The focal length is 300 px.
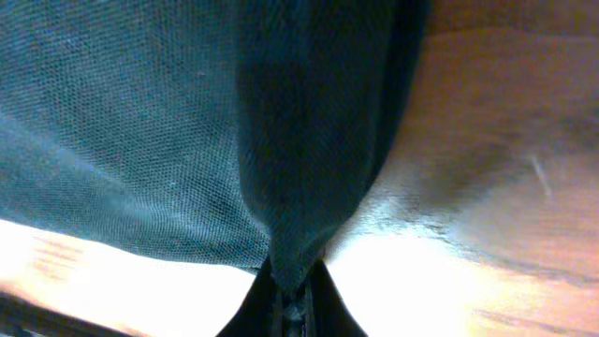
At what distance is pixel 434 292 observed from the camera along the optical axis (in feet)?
0.288

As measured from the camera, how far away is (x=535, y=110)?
0.049 m

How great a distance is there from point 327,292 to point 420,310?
46mm

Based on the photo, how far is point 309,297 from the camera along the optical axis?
0.071m

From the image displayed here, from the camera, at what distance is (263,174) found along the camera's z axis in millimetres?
71

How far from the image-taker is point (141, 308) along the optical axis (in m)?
0.197

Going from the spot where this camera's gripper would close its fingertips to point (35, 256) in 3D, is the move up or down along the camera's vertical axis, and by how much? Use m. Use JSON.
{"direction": "down", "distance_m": 0.024}

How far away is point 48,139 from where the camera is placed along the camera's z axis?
0.094m

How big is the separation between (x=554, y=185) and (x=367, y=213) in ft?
0.122

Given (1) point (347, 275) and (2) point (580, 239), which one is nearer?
(2) point (580, 239)

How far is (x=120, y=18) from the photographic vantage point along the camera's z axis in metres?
0.062

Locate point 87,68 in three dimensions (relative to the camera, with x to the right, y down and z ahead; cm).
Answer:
(-5.0, -2.4, 7.2)

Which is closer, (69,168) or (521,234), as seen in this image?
(521,234)

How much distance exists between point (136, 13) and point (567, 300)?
117mm

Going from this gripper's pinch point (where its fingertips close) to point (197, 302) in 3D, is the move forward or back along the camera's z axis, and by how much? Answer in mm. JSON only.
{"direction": "forward", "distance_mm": 63}

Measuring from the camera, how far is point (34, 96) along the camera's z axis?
83mm

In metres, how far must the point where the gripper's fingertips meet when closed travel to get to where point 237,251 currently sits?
0.022

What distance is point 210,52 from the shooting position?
0.199 feet

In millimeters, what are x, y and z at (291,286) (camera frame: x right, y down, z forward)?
(-1, 31, 79)

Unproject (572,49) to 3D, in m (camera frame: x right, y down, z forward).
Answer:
(0.039, -0.017, 0.043)

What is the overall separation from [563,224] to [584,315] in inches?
1.30

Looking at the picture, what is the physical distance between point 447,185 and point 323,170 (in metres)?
0.026

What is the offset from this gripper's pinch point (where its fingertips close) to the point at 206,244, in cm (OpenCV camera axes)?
(-3.2, -0.8, 1.2)

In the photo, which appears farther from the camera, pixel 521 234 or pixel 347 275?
pixel 347 275

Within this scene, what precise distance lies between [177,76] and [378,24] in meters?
0.044
